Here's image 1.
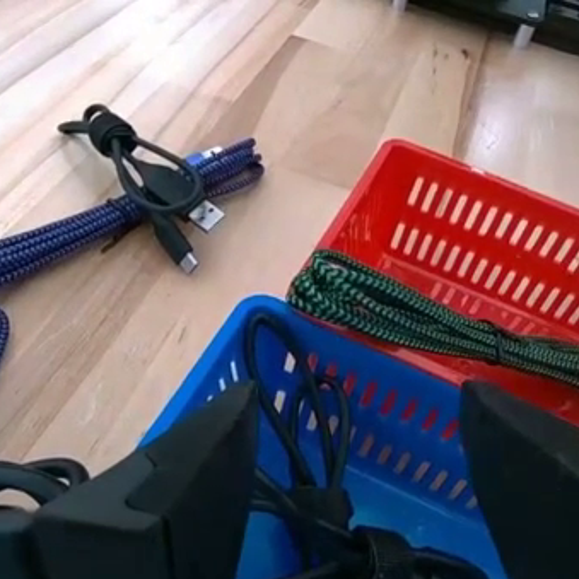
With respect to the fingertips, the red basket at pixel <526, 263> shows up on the right side of the frame.
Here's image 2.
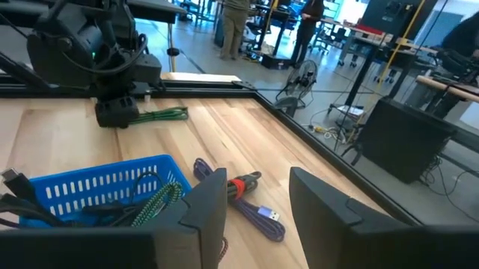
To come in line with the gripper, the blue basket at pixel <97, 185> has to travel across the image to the right.
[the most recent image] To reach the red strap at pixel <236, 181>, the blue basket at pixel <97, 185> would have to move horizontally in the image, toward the right.
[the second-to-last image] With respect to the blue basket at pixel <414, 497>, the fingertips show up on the left side of the frame.
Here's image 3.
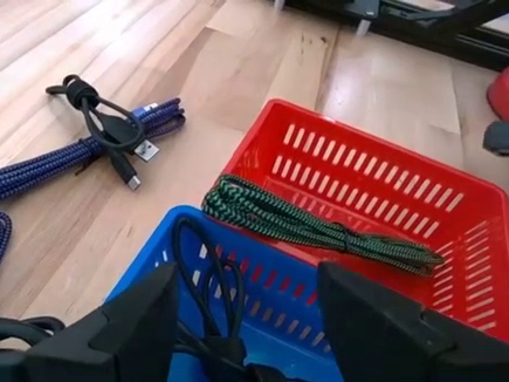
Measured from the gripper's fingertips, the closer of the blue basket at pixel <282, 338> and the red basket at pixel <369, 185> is the blue basket.
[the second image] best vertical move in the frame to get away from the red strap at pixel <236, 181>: up
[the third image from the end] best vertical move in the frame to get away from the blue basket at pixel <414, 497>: up
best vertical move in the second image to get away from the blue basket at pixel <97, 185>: up
